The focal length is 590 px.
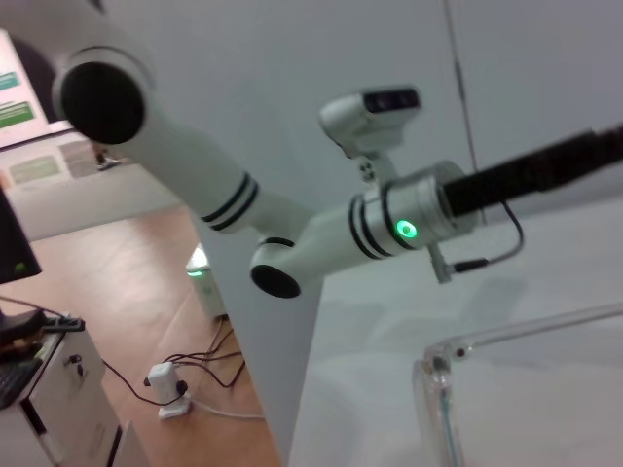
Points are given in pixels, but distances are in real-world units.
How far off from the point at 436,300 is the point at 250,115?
0.317 meters

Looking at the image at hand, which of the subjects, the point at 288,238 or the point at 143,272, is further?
the point at 143,272

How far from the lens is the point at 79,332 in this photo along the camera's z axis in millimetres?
1252

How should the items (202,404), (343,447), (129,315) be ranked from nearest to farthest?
(343,447) < (202,404) < (129,315)

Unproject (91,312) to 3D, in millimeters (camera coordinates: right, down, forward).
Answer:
(-911, 306, 2383)

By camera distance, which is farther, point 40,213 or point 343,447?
point 40,213

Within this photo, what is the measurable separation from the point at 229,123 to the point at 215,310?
1.409 meters

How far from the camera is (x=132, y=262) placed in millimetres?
2765

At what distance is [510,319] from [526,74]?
0.288m

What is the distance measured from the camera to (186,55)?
70.1cm

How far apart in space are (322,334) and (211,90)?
325 mm

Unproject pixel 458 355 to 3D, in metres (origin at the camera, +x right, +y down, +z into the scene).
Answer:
(0.127, 0.108, 0.537)

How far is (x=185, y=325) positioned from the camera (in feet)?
6.970

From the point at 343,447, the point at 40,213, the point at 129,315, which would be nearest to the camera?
the point at 343,447

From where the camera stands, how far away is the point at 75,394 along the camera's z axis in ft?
3.901

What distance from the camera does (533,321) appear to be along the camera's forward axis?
1.835 ft

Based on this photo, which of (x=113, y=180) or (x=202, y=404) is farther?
(x=113, y=180)

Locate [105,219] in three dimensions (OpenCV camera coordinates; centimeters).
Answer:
(-120.9, -9.8, 337.4)

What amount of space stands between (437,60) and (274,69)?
0.190 metres

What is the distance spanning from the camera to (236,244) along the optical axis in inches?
31.99

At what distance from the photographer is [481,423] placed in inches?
18.19

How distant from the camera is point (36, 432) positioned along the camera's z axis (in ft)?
3.436

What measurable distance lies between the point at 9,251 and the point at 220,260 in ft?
1.379
